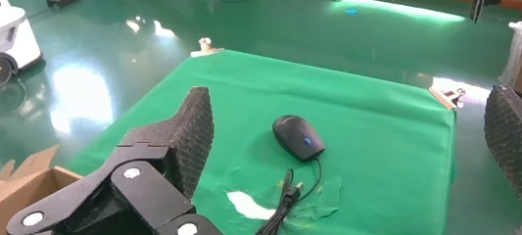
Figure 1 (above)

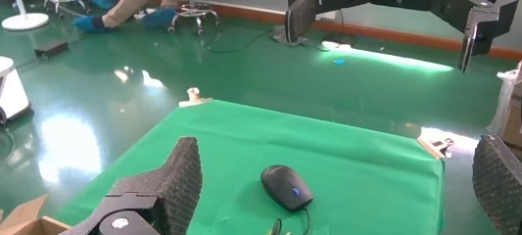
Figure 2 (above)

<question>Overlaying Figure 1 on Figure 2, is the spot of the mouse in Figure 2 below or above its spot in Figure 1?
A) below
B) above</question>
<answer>A</answer>
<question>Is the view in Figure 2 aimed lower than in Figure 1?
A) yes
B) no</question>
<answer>B</answer>
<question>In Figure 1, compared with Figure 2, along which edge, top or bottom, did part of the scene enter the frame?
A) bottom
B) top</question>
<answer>A</answer>
